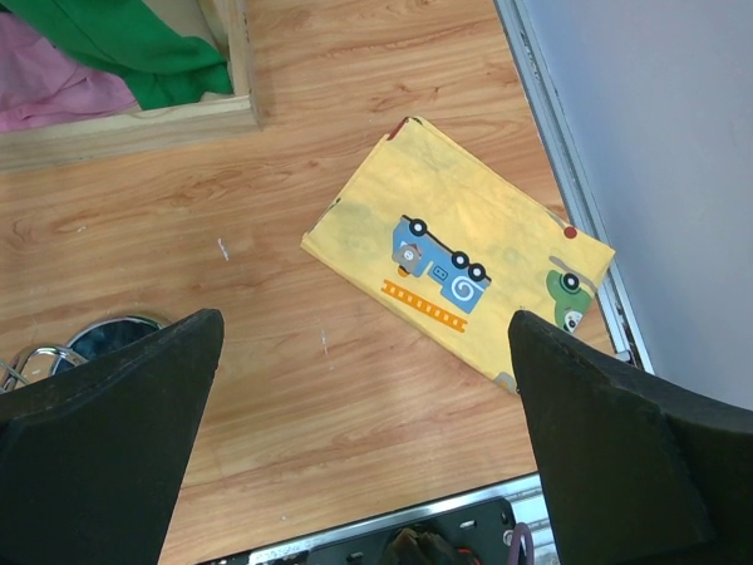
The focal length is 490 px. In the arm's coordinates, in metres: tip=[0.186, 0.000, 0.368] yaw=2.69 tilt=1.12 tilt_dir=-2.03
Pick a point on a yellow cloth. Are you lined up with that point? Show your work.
Yellow cloth: at (423, 212)
Spot straight below the gripper: (370, 367)
Gap right in the picture: about 0.056 m
Gap up in the picture: about 0.162 m
Picture right, in the arm's axes = (cos(yaw), sin(yaw)) = (cos(2.69), sin(2.69)) = (-0.900, 0.436)
Picture up, in the arm's axes = (-sin(yaw), cos(yaw)) = (-0.436, -0.900)
Move = gap right * picture right + gap up * picture up = 0.056 * (-0.900, 0.436) + 0.162 * (-0.436, -0.900) = (-0.121, -0.121) m
Target = tip + move = (0.186, 0.000) + (-0.121, -0.121) = (0.065, -0.121) m
Distance to move = sqrt((-0.121)^2 + (-0.121)^2) = 0.171 m
Lined up (within 0.02 m)? 0.171 >= 0.02, so no
